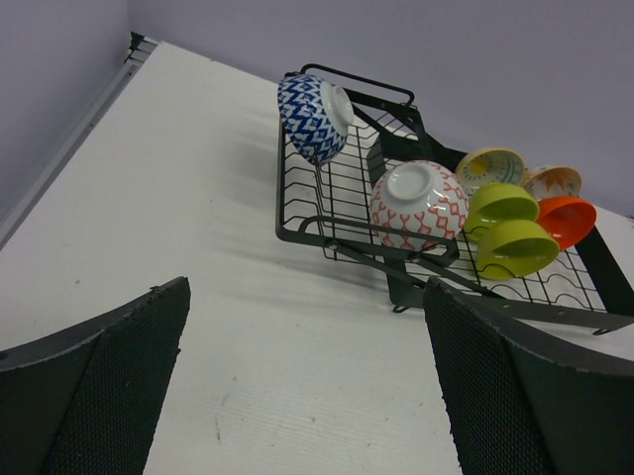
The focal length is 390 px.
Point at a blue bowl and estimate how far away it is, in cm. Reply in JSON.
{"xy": [315, 108], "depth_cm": 43.2}
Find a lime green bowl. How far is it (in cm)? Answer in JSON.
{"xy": [516, 247], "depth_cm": 56.3}
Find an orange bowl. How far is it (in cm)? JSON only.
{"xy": [567, 217], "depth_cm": 62.6}
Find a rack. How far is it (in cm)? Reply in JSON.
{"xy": [584, 291], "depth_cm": 62.6}
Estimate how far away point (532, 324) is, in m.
0.572
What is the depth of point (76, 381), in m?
0.082
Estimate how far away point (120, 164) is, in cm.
49.2
